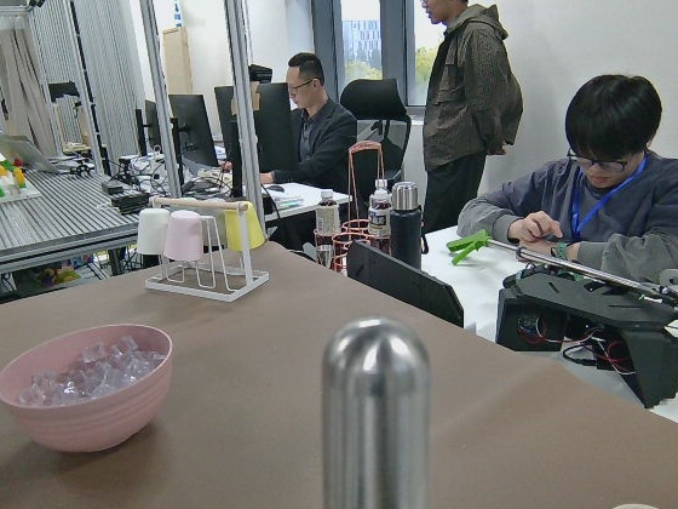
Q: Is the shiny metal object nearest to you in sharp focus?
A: No, the rounded metal object in the foreground looks soft and slightly blurred.
Q: Relative to point x=211, y=459, how far back does point x=108, y=348 sit (cm)? Number only.
A: 13.0
Q: Could you figure out which of the point near x=375, y=427 and point x=526, y=307 is farther away?
A: point x=526, y=307
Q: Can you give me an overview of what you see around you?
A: I'm looking over a brown tabletop with a bowl of clear cubes, a rack holding upside-down cups, and a shiny metal cylinder with a rounded top up close. Behind it is a workspace with desks, monitors, bottles and some black equipment. Three people are there: one at a computer, one standing, and one sitting at the right looking down.
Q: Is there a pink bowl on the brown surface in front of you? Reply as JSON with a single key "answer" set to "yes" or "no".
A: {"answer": "yes"}
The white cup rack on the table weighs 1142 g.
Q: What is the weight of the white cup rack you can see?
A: 1142 g
Q: Distance, the point near x=375, y=427 to point x=211, y=459 (cm)? Number only.
A: 57.9
